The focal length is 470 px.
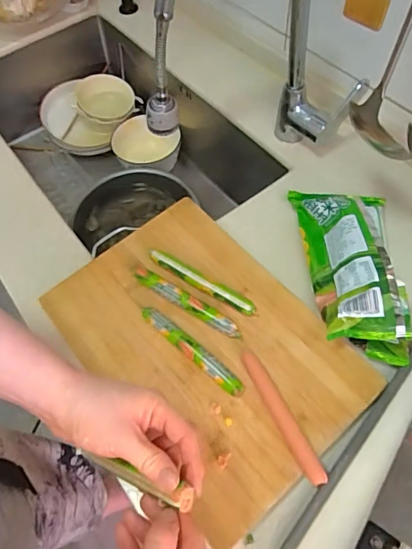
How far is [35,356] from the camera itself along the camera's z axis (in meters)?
0.383

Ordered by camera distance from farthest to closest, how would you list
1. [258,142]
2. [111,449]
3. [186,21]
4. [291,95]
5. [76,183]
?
[76,183] > [186,21] > [258,142] > [291,95] > [111,449]

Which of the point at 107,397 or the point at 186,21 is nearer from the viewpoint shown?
the point at 107,397

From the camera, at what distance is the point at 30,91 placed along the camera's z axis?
3.577 feet

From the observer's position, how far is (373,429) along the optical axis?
523 mm

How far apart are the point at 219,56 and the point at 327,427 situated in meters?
0.668

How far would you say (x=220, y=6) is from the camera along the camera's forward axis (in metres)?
0.859

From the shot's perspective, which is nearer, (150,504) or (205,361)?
(150,504)

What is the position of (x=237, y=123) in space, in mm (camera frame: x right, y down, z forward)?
(54, -262, 793)

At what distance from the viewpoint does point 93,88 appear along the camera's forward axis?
1.054 meters

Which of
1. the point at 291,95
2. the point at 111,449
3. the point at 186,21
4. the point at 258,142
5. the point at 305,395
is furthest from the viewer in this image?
the point at 186,21

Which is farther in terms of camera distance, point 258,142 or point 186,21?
point 186,21

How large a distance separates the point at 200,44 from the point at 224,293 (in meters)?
0.545

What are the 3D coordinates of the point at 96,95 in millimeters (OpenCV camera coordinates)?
(-255, -418, 1053)

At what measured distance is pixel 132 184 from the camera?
0.947m

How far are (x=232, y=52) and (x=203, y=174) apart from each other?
29.1 centimetres

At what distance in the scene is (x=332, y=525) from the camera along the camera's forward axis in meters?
0.482

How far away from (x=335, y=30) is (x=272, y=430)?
557mm

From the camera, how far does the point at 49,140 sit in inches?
43.49

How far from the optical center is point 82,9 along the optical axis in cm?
97.2

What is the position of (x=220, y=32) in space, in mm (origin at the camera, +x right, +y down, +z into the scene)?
(28, -467, 866)

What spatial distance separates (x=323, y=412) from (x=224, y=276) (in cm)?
19.8

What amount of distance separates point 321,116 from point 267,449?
0.462m
